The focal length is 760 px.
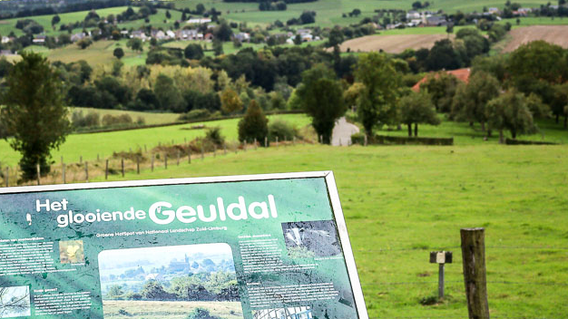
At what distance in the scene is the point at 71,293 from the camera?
395 cm

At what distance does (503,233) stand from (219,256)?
21.1m

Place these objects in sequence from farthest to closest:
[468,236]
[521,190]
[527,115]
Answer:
1. [527,115]
2. [521,190]
3. [468,236]

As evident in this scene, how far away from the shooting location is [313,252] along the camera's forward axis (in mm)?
4468

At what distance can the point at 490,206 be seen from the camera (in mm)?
28905

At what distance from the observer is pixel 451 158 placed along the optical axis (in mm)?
48203

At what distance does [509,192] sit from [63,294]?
3023cm

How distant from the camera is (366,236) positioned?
23.7 meters

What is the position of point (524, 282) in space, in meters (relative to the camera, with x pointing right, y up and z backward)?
(5.33, -2.72, -16.82)

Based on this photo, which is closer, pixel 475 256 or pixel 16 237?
pixel 16 237

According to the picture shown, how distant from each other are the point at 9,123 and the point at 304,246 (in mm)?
45722

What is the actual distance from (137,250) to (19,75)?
45.4 metres

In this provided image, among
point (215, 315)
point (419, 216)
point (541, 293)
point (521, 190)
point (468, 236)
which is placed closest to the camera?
point (215, 315)

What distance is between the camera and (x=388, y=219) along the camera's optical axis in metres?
26.6

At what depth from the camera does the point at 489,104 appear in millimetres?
74722

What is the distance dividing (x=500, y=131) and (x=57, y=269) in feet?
244

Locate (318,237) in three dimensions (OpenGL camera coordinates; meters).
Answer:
(0.20, -0.47, -4.54)

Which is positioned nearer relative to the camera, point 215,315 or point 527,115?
point 215,315

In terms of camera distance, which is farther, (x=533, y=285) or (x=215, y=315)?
(x=533, y=285)

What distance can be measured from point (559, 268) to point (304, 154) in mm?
35438

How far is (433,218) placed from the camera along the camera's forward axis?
1056 inches

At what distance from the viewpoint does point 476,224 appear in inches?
980

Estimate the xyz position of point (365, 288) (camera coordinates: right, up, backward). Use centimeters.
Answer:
(179, -286, -1671)
